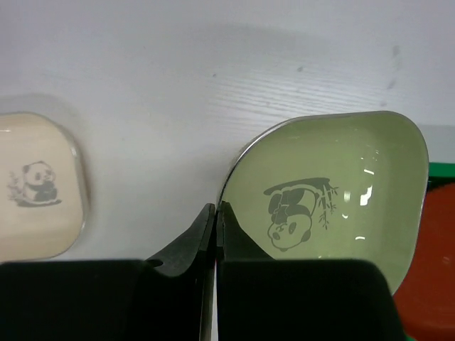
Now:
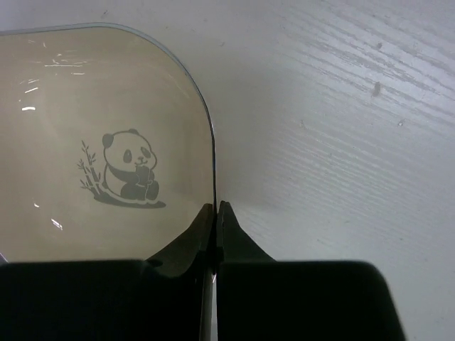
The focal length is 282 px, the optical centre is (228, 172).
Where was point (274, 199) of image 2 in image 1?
[128, 179]
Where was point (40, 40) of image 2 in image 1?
out of view
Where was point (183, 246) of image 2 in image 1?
on the gripper
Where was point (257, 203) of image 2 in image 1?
[120, 184]
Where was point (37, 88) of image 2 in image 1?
out of view
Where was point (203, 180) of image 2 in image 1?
[89, 181]
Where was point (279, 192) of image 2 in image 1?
[129, 174]
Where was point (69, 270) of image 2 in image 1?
on the gripper
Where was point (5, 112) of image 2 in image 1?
out of view
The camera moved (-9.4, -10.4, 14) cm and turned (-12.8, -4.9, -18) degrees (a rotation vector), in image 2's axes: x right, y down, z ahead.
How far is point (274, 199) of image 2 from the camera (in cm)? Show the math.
Same point in image 1: (128, 179)
Lens distortion: small
With the camera's turn undone = (128, 179) rotated by (12.8, 4.9, 18) degrees = (164, 89)
Shift in x = 164 - 274 = -110 px
Pixels from centre = 164 - 228 = -64 px
Depth = (focal length * move right - pixels from centre * move ahead) / shift = (282 * (-9.4) - (-64) * 14) / (-110) = (-2650.8 - (-896)) / (-110) = -1754.8 / (-110) = 16.0 cm
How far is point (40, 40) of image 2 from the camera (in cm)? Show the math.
Same point in image 1: out of view, so can't triangulate
Depth ≈ 15.1 cm
